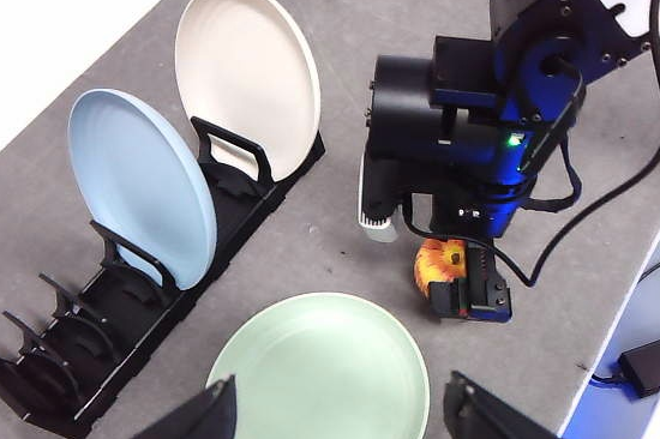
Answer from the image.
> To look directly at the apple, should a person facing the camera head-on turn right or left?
left
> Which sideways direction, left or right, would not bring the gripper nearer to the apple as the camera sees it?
left
